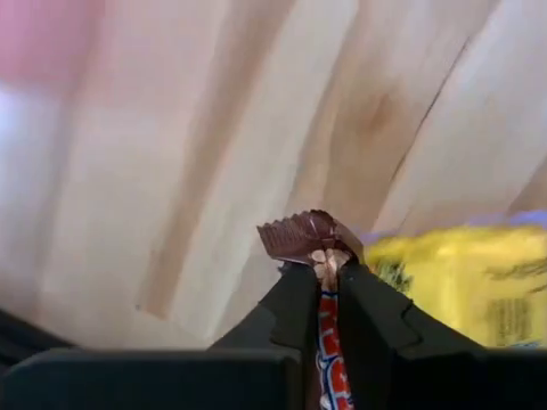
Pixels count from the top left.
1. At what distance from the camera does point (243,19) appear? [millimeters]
143
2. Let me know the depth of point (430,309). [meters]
0.145
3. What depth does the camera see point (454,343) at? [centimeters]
5.8
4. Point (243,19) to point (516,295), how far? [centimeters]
15.0
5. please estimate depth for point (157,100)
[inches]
6.3
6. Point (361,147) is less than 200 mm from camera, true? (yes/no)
yes
